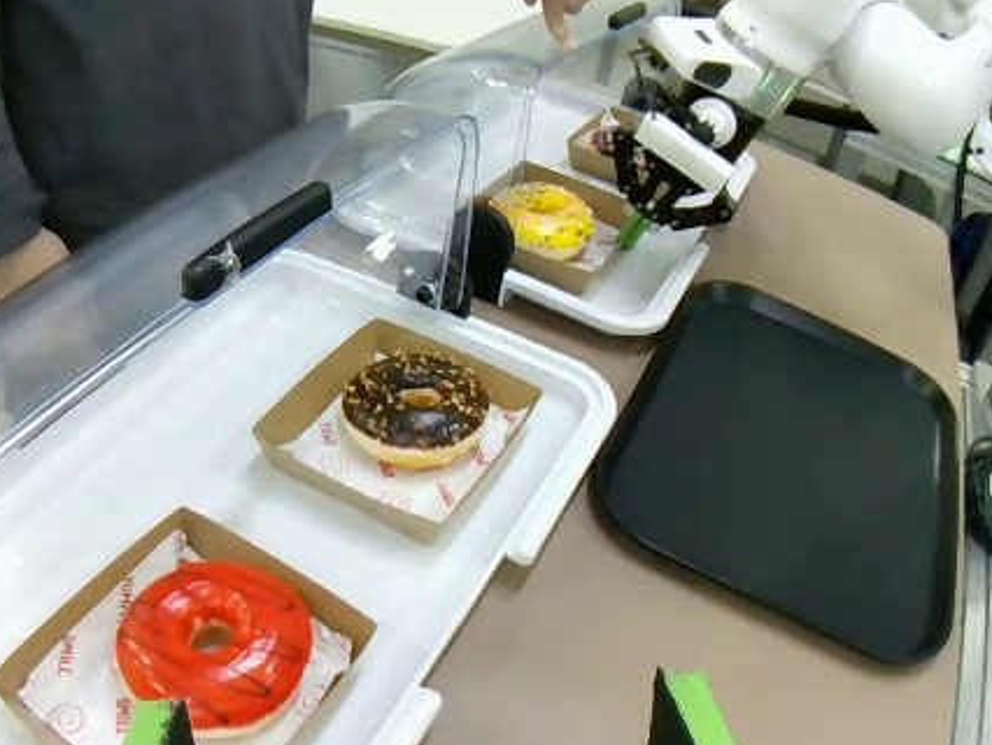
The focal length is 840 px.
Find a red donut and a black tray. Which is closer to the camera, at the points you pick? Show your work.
Red donut: at (234, 683), depth ≈ 37.5 cm
Black tray: at (778, 457), depth ≈ 56.7 cm
Compare the depths: 37.5 < 56.7
Answer: red donut
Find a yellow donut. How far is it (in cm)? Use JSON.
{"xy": [550, 220], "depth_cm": 69.9}
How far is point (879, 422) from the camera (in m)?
0.61
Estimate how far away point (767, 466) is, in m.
0.56
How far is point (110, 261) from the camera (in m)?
0.34
